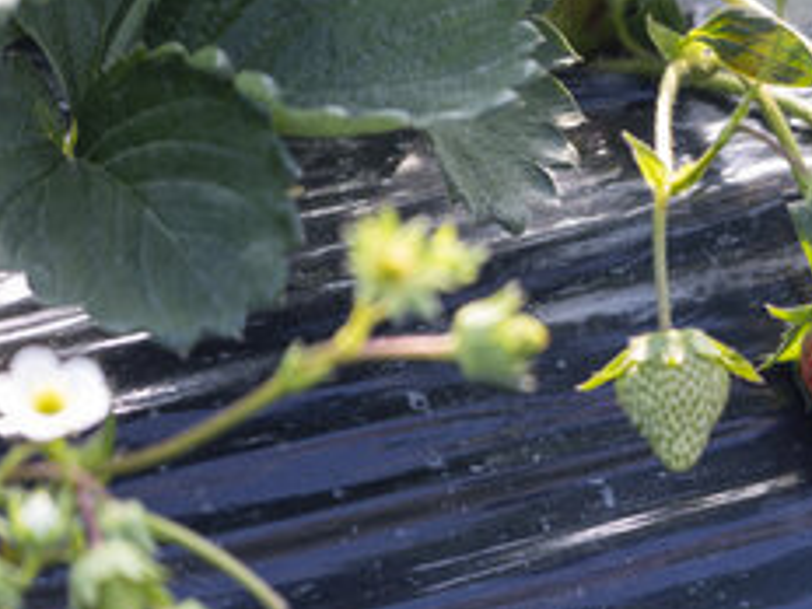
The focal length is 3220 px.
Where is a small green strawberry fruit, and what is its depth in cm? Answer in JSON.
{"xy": [673, 390], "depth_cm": 61.7}
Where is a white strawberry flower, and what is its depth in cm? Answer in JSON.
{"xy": [50, 397], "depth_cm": 57.2}
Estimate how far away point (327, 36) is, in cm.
63.0
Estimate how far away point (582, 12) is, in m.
0.729
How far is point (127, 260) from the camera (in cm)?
60.5
